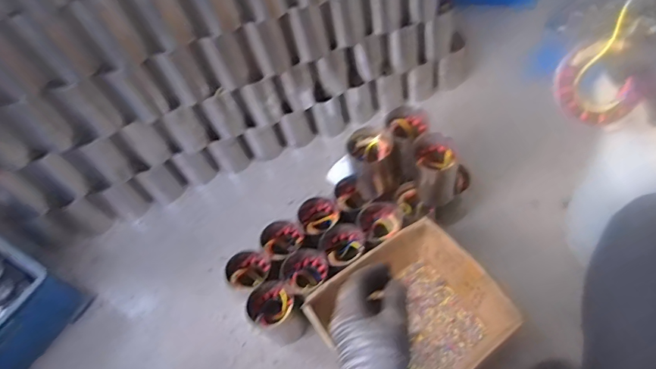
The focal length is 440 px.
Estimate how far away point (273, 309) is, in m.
0.869
